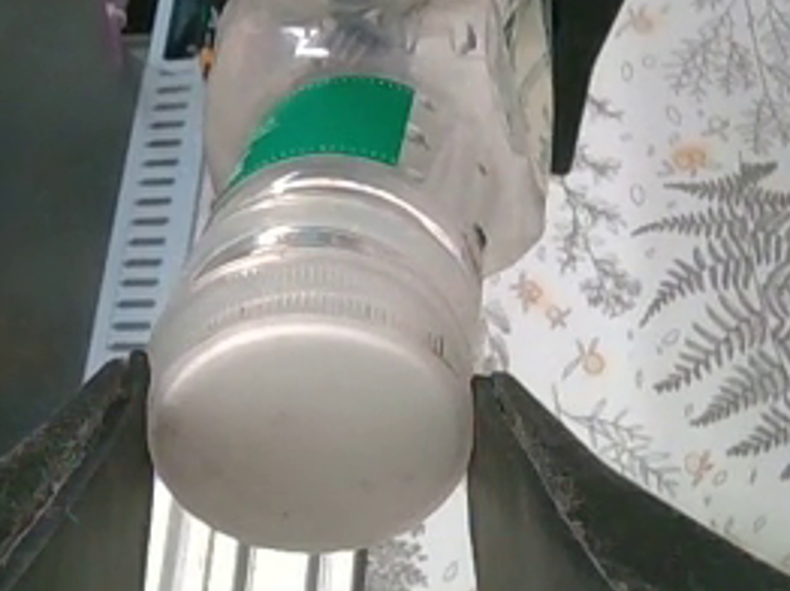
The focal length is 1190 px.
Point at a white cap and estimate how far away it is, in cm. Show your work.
Pixel: (312, 366)
Edge pixels: (152, 399), (468, 399)
Apparent size = 468 - 152 = 316 px
Physical size ≈ 3.7 cm
Distance from the camera = focal length * physical size / apparent size = 1190 * 3.7 / 316 = 13.9 cm
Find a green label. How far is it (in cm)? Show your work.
Pixel: (339, 113)
Edge pixels: (256, 131), (409, 116)
Apparent size = sqrt((409 - 256)^2 + (131 - 116)^2) = 154 px
Physical size ≈ 2.2 cm
Distance from the camera = focal length * physical size / apparent size = 1190 * 2.2 / 154 = 17.0 cm
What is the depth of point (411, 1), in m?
0.195
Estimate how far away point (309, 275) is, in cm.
13.8
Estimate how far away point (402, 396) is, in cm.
13.6
